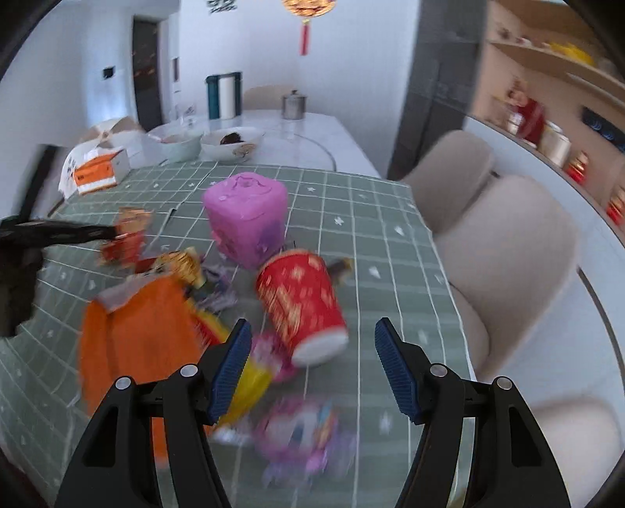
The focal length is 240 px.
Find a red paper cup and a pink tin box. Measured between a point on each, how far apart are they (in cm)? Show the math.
Red paper cup: pixel (293, 284), depth: about 20.0 cm
Pink tin box: pixel (246, 207), depth: about 23.1 cm
Gap in the image plane: about 8.9 cm
Depth gap = 23.1 - 20.0 = 3.1 cm
Total distance = sqrt(gap in the image plane^2 + depth gap^2) = sqrt(8.9^2 + 3.1^2) = 9.4 cm
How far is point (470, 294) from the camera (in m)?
0.685
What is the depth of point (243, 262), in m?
0.280
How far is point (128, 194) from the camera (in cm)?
41.0
